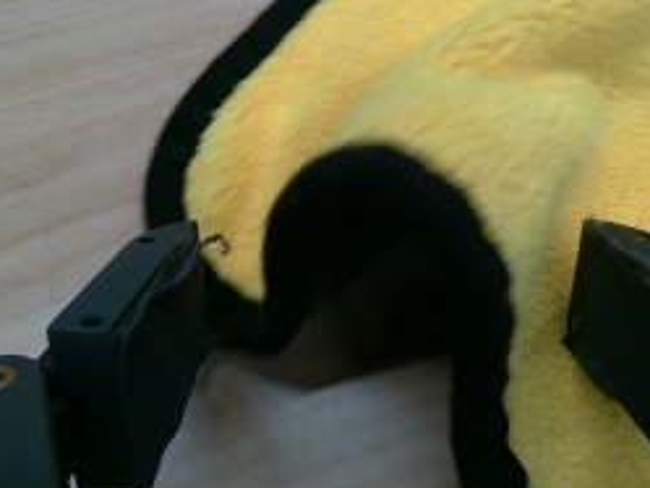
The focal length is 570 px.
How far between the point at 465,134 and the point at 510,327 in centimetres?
3.3

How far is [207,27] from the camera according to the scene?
148 mm

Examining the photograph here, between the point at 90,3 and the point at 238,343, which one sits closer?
the point at 238,343

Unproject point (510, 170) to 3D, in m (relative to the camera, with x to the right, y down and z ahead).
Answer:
(0.030, -0.012, 0.093)

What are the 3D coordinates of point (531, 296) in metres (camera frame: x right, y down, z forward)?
(0.035, 0.009, 0.095)

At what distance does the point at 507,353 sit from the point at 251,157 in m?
0.060

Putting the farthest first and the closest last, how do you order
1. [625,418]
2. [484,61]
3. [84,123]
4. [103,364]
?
[84,123]
[484,61]
[625,418]
[103,364]

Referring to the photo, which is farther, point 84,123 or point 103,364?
point 84,123

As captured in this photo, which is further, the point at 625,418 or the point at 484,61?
the point at 484,61

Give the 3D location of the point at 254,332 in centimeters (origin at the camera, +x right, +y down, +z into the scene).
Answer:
(-1.2, 1.6, 10.0)

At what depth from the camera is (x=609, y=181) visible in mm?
104

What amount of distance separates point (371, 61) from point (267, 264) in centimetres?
5.6

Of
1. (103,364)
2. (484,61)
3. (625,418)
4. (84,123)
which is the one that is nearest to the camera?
(103,364)

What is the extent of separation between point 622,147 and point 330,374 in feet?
0.233

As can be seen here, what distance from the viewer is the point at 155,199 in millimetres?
110

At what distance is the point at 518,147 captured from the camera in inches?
3.71

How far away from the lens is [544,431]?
0.086 meters

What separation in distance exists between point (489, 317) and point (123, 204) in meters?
0.082

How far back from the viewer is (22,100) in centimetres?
14.2

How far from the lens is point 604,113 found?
0.360ft

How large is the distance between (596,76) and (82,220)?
0.368 ft

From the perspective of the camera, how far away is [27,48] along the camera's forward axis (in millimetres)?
149

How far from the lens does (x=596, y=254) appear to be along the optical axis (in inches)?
3.42
